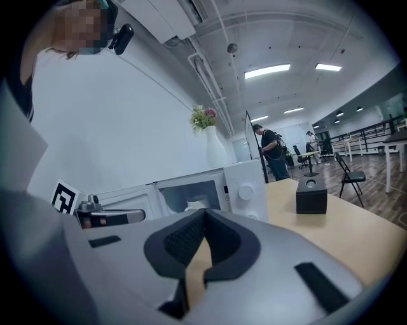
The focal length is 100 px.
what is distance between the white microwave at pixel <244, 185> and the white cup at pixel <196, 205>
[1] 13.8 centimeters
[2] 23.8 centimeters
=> 2
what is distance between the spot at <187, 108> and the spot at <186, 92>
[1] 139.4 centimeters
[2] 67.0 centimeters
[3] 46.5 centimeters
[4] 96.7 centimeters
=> 3
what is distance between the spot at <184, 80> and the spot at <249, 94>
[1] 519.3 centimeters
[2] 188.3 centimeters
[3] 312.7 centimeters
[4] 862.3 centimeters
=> 3
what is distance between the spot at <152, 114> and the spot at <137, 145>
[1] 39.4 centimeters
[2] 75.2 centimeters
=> 1
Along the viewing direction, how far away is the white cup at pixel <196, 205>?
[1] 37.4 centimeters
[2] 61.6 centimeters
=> 1
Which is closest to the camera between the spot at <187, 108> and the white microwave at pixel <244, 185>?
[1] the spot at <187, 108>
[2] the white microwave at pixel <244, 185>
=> 2
